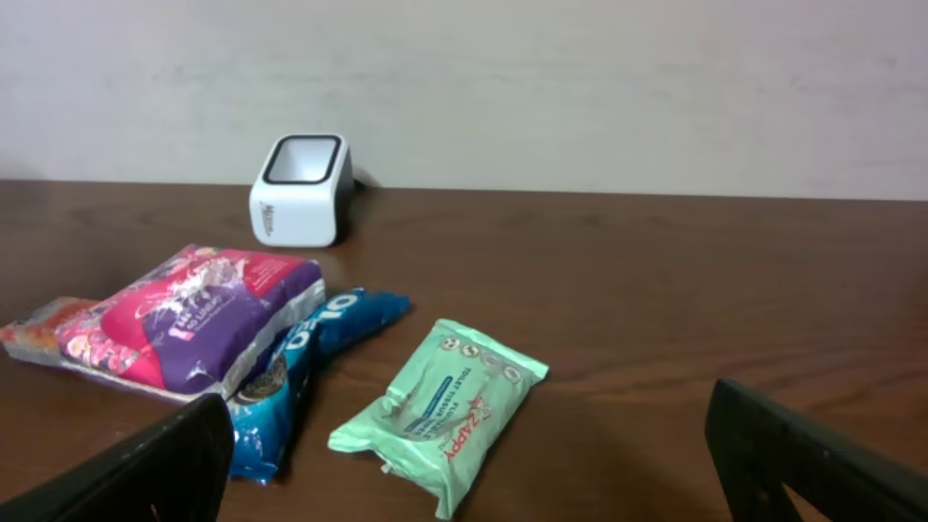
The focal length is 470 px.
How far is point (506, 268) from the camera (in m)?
0.454
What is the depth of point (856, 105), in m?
0.516
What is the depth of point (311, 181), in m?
0.475
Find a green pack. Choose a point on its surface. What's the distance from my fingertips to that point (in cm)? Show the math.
Where the fingertips would meet: at (458, 431), depth ≈ 9.5 cm
Green pack: at (429, 427), depth ≈ 25.7 cm
Ahead = object depth − fingertip depth = 25.7 − 9.5 = 16.2 cm
Right of the fingertips ≈ -1.6 cm
Down from the fingertips ≈ 5.7 cm
Total distance = √(ahead² + right² + down²) = √(16.2² + (-1.6)² + 5.7²) = 17.2 cm
